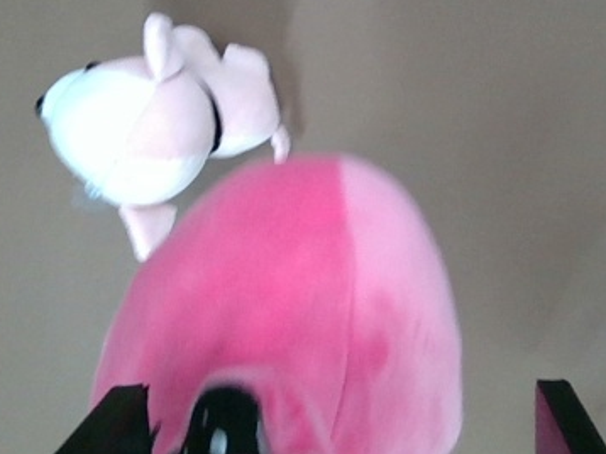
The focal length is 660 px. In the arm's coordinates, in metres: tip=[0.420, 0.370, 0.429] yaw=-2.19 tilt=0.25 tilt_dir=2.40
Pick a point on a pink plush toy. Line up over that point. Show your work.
Pink plush toy: pixel (288, 329)
Spot straight below the gripper: (351, 311)
Gap right in the image ≈ -0.018 m
Gap up in the image ≈ -0.001 m
Image right, in the arm's axes = (cos(yaw), sin(yaw)) = (cos(-2.19), sin(-2.19)) = (-0.580, -0.814)
Image up, in the arm's axes = (-sin(yaw), cos(yaw)) = (0.814, -0.580)
Move = gap right × image right + gap up × image up = -0.018 × (-0.580, -0.814) + (-0.001) × (0.814, -0.580) = (0.010, 0.015) m
New position = tip + move = (0.420, 0.370) + (0.010, 0.015) = (0.430, 0.385) m
Distance to move = √(0.010² + 0.015²) = 0.018 m
Lined up before the move (within 0.02 m)? 0.018 < 0.02, so yes
